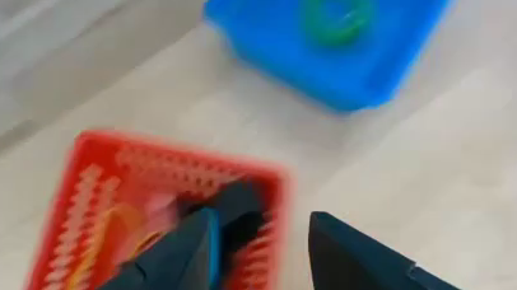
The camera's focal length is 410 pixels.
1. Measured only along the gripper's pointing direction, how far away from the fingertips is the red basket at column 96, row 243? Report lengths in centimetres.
11.6 centimetres
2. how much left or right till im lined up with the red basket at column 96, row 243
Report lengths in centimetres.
left: 8.4 centimetres
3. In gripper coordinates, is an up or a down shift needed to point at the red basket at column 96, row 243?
down
